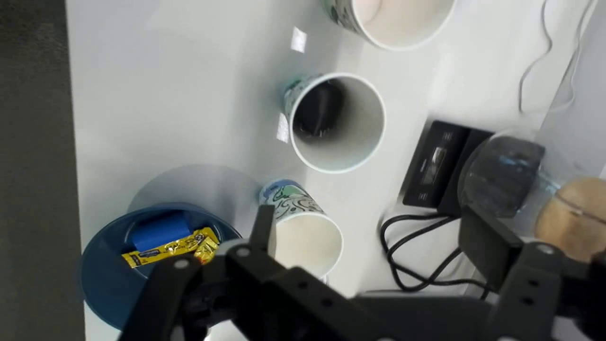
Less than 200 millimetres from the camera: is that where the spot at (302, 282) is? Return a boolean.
True
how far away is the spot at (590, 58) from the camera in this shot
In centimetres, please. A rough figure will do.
45
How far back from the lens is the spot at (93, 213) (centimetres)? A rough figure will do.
39
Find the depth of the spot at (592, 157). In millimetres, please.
442
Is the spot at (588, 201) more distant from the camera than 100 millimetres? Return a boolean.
True
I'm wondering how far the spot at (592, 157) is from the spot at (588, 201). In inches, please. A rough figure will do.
5
